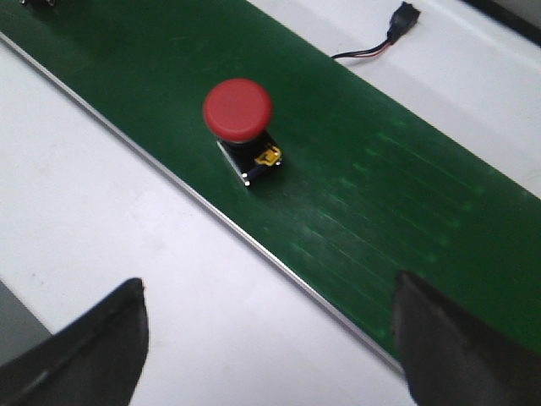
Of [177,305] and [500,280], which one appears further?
[177,305]

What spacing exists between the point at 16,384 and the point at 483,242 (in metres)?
0.279

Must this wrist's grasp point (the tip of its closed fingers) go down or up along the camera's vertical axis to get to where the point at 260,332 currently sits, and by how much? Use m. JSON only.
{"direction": "down", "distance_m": 0.079}

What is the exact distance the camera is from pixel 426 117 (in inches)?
14.87

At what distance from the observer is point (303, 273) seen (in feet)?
0.905

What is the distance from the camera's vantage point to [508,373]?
0.068 meters

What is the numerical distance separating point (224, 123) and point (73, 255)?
212 millimetres

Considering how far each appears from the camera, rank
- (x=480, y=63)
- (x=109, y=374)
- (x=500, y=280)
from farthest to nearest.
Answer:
(x=480, y=63), (x=500, y=280), (x=109, y=374)

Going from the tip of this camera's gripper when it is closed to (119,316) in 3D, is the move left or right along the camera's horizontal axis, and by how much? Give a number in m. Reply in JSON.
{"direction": "left", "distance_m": 0.036}

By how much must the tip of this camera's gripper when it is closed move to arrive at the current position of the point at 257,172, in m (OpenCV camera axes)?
(-0.010, -0.046, 0.168)

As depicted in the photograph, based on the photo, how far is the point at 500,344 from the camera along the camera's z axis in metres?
0.077

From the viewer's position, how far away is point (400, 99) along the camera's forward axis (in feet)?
1.258

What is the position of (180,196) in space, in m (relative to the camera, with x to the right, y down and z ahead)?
(-0.078, 0.003, 0.373)

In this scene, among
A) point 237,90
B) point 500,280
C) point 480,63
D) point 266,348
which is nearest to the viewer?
point 237,90

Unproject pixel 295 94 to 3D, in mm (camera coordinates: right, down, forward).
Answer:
(21, -75, 315)

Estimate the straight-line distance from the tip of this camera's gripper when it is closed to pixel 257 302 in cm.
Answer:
23.0

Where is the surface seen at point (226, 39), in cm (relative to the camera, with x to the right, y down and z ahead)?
(-3.3, -12.2, 33.3)

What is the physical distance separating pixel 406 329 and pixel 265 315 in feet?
0.791

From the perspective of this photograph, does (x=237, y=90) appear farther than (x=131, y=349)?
Yes

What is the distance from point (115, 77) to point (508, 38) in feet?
1.189

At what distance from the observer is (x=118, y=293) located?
101 millimetres

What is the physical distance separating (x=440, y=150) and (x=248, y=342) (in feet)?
0.672

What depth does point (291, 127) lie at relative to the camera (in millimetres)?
307

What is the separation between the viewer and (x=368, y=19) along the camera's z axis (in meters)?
0.411

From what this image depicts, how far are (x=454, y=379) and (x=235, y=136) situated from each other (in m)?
0.176

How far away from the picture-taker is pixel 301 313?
0.335 m

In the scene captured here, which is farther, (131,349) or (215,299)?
(215,299)
